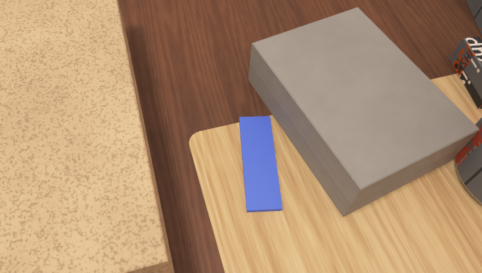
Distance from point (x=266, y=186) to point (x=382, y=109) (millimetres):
90
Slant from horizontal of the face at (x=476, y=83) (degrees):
90
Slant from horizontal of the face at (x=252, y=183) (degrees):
0
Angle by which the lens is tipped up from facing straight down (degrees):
34
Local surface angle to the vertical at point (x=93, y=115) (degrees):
90
